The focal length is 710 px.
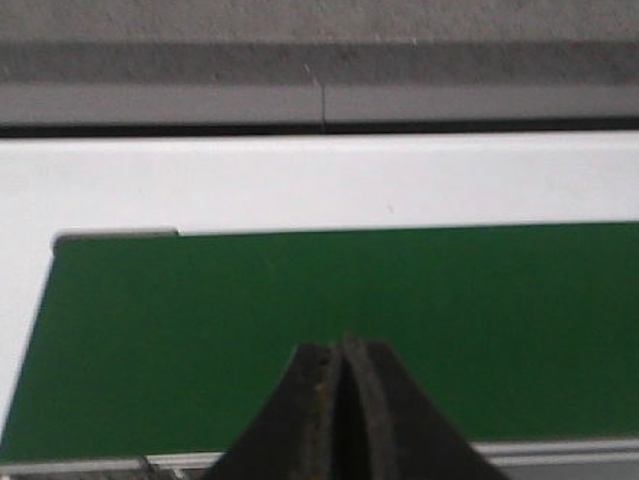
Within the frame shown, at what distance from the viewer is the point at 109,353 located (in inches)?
15.61

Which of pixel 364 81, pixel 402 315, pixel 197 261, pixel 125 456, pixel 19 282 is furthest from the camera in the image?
pixel 364 81

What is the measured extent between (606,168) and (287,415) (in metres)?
0.57

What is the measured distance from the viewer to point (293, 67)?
58.2cm

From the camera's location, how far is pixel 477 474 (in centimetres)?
7.8

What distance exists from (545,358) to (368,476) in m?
0.32

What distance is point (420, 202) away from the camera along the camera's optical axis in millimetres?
576

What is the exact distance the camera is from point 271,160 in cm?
61.3

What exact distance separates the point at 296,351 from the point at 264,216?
0.46 m

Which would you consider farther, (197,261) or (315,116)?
(315,116)

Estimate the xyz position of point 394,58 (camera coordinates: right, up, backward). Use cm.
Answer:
(6.1, 14.6, -57.0)

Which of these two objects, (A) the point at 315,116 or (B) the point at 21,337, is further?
(A) the point at 315,116

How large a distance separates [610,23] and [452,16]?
12.6 cm

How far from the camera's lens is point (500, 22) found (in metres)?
0.58

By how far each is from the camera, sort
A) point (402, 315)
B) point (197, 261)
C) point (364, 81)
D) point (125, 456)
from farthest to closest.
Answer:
point (364, 81)
point (197, 261)
point (402, 315)
point (125, 456)

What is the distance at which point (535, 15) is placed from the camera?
0.58m

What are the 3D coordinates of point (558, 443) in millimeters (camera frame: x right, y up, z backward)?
(119, -100, -353)

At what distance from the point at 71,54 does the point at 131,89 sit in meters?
0.05

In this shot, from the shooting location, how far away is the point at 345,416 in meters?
0.11

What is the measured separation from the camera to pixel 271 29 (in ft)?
1.98

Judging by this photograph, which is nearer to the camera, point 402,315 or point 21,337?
point 402,315

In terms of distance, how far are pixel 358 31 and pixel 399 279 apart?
269mm

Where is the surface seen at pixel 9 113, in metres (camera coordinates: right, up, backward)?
(-0.270, 0.110, -0.629)
